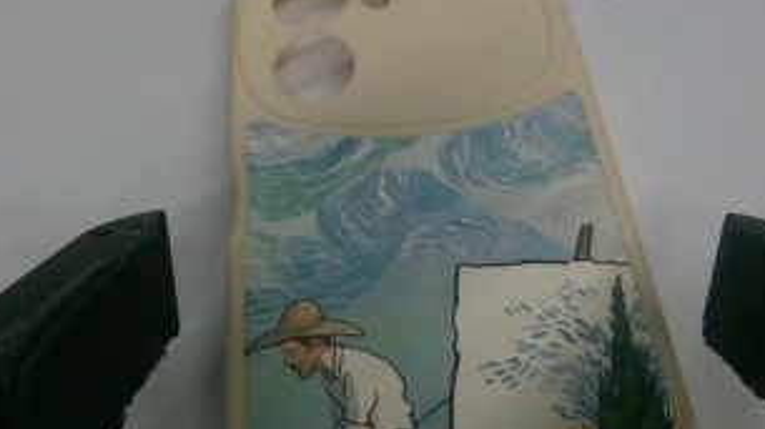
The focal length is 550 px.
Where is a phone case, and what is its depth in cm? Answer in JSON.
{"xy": [452, 365], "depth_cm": 9.9}
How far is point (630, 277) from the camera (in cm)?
10.6
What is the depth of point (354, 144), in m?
0.121
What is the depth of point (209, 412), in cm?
10.7
